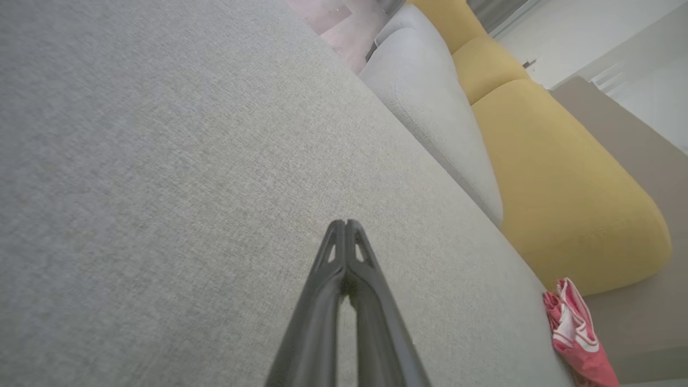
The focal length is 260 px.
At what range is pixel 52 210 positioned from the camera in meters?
0.102

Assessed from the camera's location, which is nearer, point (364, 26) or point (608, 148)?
point (608, 148)

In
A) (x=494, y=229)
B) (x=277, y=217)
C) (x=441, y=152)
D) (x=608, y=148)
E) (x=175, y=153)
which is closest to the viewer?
(x=175, y=153)

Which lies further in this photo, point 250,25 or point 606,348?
point 606,348

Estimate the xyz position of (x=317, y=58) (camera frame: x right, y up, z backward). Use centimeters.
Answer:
(-3.2, 17.9, -31.7)

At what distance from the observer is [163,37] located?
17.4 centimetres

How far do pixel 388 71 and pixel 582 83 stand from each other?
56.27 inches

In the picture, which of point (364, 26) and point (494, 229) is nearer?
point (494, 229)

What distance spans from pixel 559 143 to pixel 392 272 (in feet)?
3.409

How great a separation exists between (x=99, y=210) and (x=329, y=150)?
16.4 cm

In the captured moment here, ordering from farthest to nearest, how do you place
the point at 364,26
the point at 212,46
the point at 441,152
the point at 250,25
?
the point at 364,26, the point at 441,152, the point at 250,25, the point at 212,46

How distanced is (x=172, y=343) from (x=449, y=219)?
31.5 centimetres

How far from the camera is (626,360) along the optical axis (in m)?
0.668

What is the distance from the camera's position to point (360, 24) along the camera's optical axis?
78.77 inches

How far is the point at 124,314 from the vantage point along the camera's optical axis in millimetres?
106

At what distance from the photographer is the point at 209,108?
17.1 centimetres

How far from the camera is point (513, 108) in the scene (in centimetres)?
124.4

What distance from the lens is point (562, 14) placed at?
204.4 centimetres

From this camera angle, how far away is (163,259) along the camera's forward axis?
0.398 feet

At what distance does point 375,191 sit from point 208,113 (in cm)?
15.3

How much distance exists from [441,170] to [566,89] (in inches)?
66.23

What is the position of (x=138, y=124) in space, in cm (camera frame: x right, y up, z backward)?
(-11.0, 4.3, -13.7)

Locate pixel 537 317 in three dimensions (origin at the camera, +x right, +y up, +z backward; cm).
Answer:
(32.0, -18.6, -42.2)
